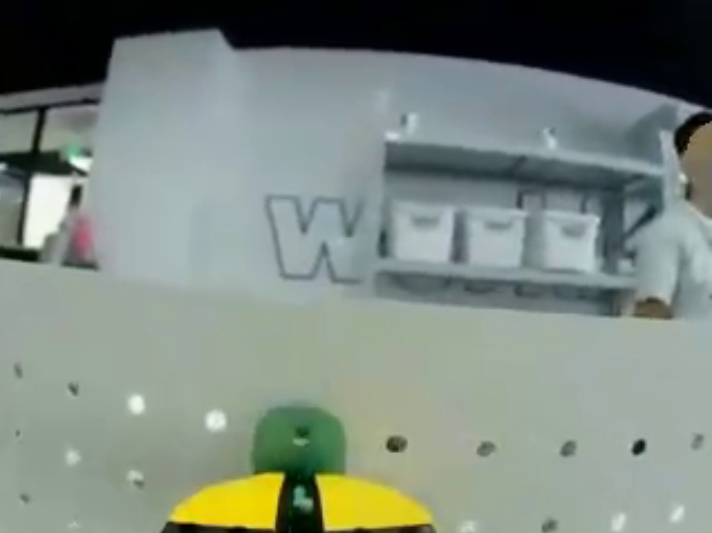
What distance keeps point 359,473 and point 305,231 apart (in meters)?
2.42

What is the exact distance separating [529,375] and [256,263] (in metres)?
2.45

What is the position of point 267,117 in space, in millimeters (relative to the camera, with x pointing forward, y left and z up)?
(2574, 492, 849)

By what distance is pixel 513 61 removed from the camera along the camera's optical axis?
262.5 centimetres

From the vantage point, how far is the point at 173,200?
241.1 centimetres

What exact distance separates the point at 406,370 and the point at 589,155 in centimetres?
229.3

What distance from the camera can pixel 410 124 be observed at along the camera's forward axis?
2037 mm

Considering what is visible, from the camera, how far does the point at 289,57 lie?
2.61 metres

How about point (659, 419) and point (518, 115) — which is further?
point (518, 115)

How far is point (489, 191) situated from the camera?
250.1 centimetres

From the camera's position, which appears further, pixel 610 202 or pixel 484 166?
pixel 610 202

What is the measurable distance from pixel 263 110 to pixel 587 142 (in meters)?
1.92

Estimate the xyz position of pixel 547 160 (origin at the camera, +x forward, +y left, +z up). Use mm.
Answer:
(2087, -918, 492)

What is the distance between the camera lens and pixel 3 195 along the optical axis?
3017 mm

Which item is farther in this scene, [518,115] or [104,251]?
[518,115]

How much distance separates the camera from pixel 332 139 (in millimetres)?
2555

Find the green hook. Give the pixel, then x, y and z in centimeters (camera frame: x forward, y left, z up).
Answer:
[296, 437], at (12.1, 1.5, -4.6)

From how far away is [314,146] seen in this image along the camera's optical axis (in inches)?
100.51
